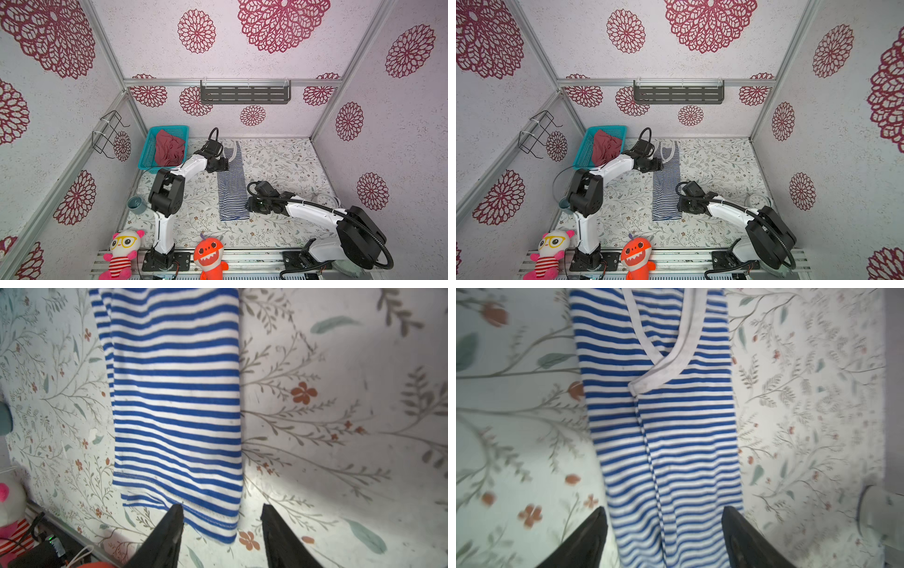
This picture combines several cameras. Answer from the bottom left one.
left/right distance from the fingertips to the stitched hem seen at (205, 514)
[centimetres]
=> 1.4 cm to the left
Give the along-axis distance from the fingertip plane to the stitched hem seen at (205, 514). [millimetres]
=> 31 mm
